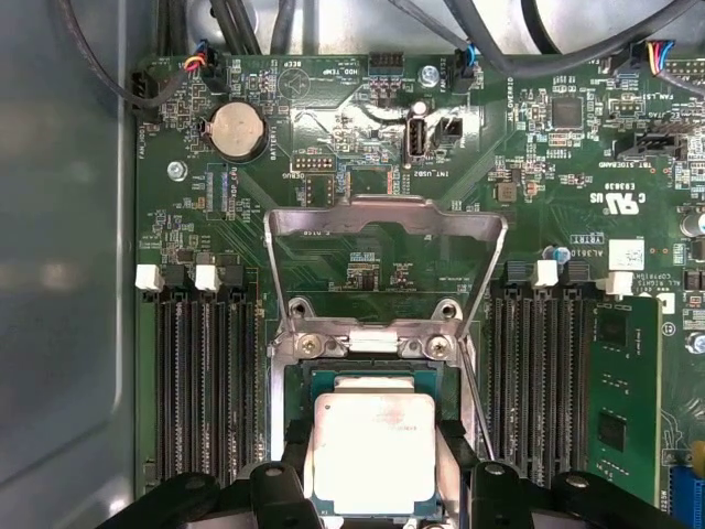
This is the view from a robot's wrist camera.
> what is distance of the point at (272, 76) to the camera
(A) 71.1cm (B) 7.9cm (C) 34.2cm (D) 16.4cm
D
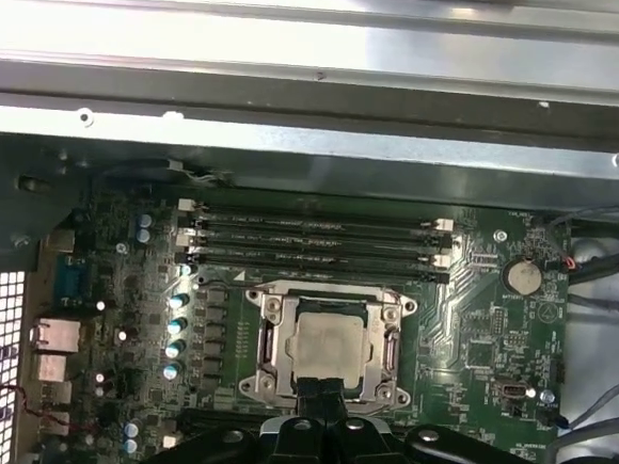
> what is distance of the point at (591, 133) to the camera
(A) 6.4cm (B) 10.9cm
B
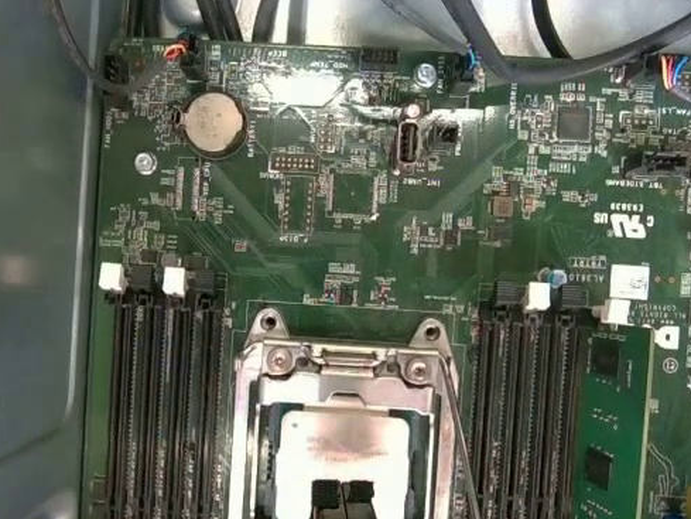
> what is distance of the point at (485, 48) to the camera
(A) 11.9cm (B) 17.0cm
B
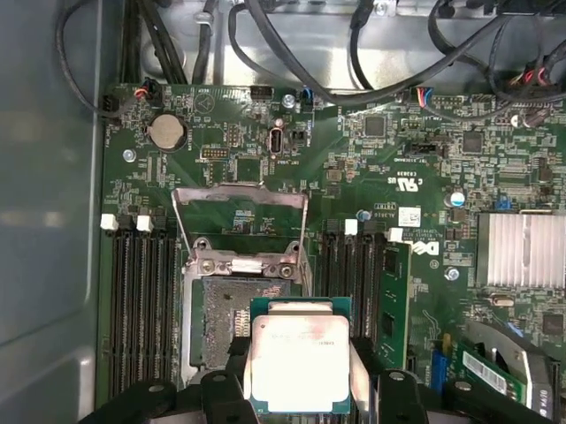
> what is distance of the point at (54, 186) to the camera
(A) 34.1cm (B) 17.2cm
B
